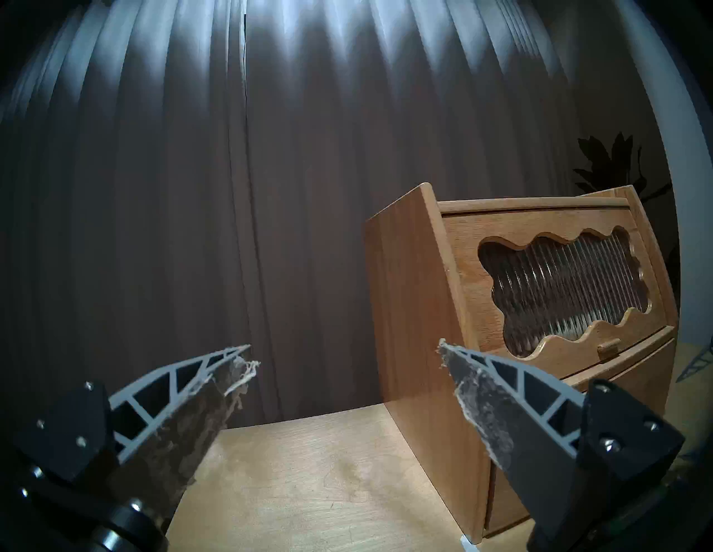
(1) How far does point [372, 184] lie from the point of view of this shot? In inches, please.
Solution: Along the camera's viewing axis, point [372, 184] is 44.6 inches out.
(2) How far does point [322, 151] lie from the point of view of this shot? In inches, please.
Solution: Along the camera's viewing axis, point [322, 151] is 43.1 inches out.
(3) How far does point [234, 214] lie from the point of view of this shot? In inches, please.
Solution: Along the camera's viewing axis, point [234, 214] is 39.9 inches out.
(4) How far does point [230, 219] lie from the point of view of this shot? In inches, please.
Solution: Along the camera's viewing axis, point [230, 219] is 39.7 inches out.
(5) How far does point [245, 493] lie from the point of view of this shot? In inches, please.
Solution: Along the camera's viewing axis, point [245, 493] is 13.4 inches out.
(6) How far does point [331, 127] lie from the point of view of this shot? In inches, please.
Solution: Along the camera's viewing axis, point [331, 127] is 43.5 inches out.
